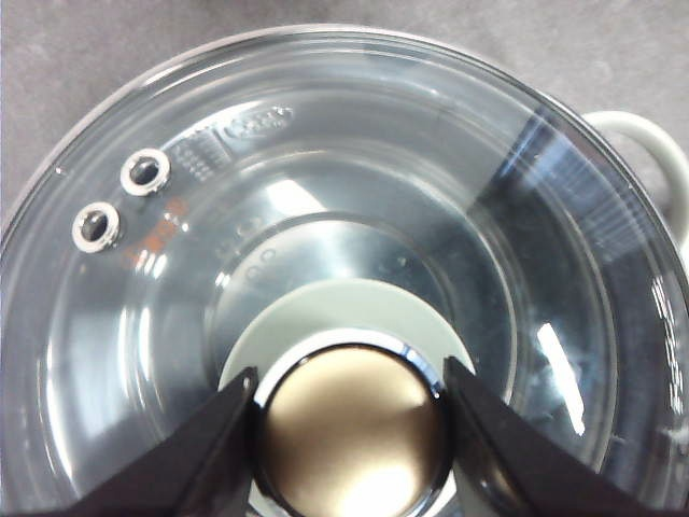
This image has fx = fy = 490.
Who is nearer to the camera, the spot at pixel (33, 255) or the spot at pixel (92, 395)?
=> In the comparison between the spot at pixel (33, 255) and the spot at pixel (92, 395), the closer to the camera is the spot at pixel (33, 255).
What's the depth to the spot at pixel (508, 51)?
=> Looking through the camera, the spot at pixel (508, 51) is about 32.1 cm away.
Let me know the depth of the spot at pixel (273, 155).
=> Measured from the camera, the spot at pixel (273, 155) is 21.5 cm away.
